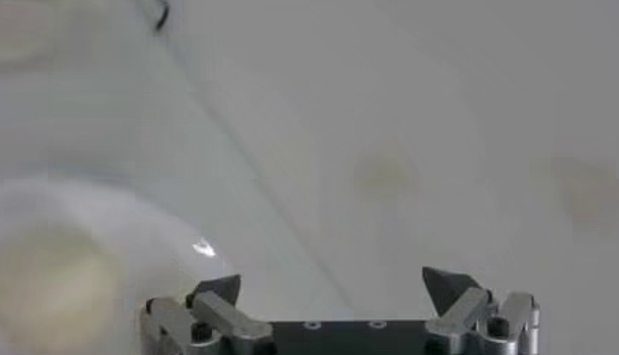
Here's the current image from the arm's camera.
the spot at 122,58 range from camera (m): 0.61
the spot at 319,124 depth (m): 0.60
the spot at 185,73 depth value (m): 0.65
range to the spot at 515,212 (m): 0.53
